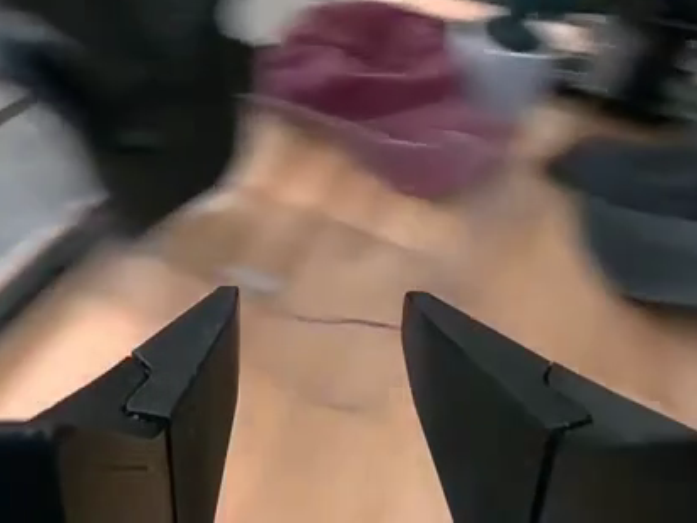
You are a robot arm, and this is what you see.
Q: what's the forward distance to the dark hat @ (674, 195) from the fingertips along the tool axis
A. 254.6 cm
B. 124.5 cm
C. 60.9 cm
D. 29.7 cm
A: D
Q: what's the forward distance to the stitched brim @ (684, 263) from the fingertips along the tool axis
A. 54.5 cm
B. 25.2 cm
A: B
Q: Is the stitched brim @ (684, 263) leftward or rightward of the gripper?
A. right
B. left
A: A
Q: Is the dark hat @ (674, 195) right of the gripper or left of it?
A. right
B. left
A: A
